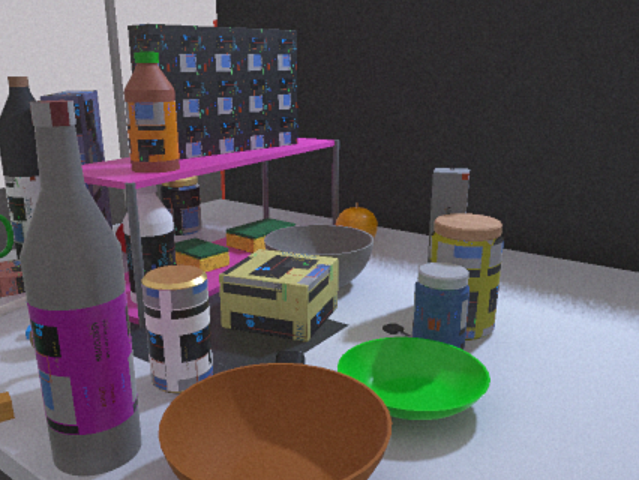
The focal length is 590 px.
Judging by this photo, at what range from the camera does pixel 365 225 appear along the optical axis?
3.534 ft

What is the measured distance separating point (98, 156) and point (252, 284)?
1.518 feet

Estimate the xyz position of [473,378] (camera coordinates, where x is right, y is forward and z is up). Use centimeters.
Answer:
(15.7, 60.4, -14.2)

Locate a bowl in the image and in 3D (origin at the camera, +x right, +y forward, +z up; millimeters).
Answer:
(275, 440), at (-40, 524, -180)

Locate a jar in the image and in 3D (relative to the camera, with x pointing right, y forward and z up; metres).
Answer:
[441, 303], at (0.134, 0.650, -0.070)

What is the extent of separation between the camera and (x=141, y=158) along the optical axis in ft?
2.542

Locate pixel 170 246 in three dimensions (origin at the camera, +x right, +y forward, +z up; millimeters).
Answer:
(-206, 812, -10)

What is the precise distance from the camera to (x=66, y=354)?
1.478 ft

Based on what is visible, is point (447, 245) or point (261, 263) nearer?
point (447, 245)

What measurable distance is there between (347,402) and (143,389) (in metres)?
0.230

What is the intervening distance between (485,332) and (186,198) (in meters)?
0.667

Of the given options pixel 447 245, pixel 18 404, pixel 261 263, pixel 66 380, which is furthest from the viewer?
pixel 261 263

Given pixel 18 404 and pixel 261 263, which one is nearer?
pixel 18 404

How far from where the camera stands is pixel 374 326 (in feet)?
2.537

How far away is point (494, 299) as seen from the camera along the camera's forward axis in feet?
2.390

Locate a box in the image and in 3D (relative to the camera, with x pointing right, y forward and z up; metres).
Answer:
[225,84], at (-0.146, 0.925, 0.241)

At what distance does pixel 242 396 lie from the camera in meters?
0.542

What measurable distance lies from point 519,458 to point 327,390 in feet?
0.576

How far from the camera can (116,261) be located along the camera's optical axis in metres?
0.462

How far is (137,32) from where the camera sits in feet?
2.734
